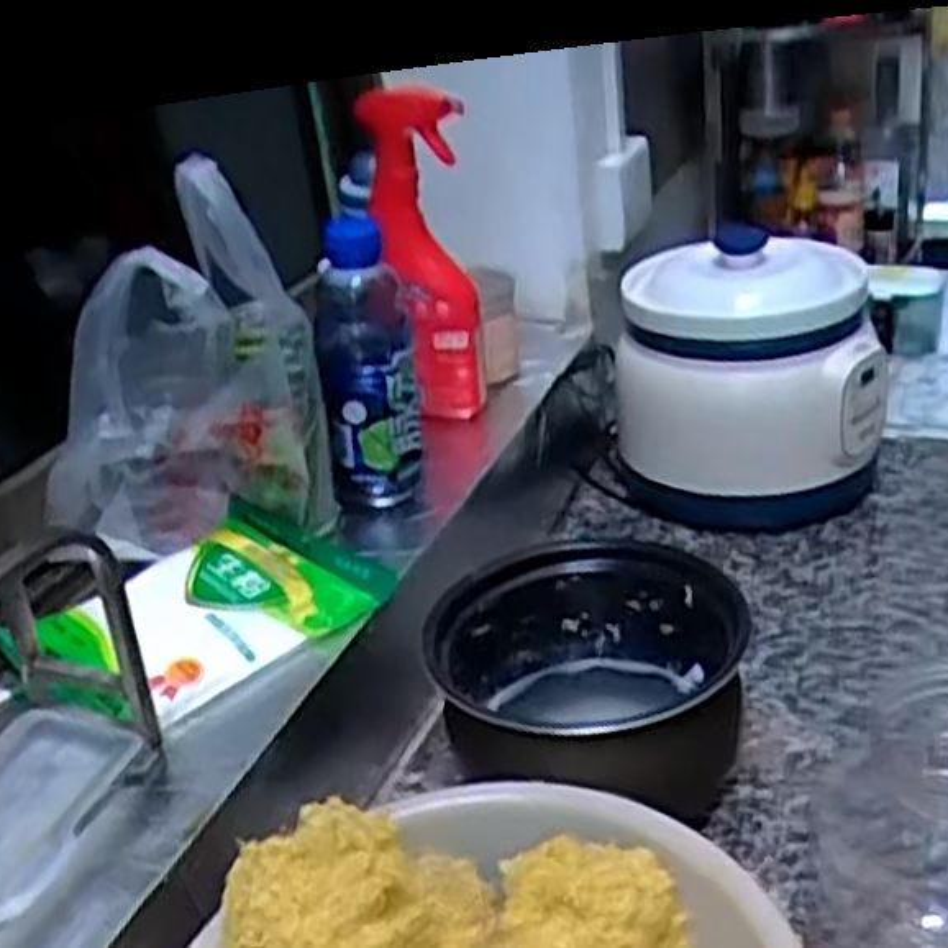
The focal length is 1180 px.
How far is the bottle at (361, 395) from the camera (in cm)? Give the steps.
Edge pixels: (348, 209), (393, 542)
True size ≈ 24.9 cm
Size in pixels = sqrt((393 - 348)^2 + (542 - 209)^2) = 336 px
Distance = focal length * true size / size in pixels = 1180 * 24.9 / 336 = 87.4 cm
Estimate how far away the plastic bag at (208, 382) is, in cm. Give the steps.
Edge pixels: (190, 154), (190, 546)
True size ≈ 25.7 cm
Size in pixels = 546 - 154 = 392 px
Distance = focal length * true size / size in pixels = 1180 * 25.7 / 392 = 77.4 cm
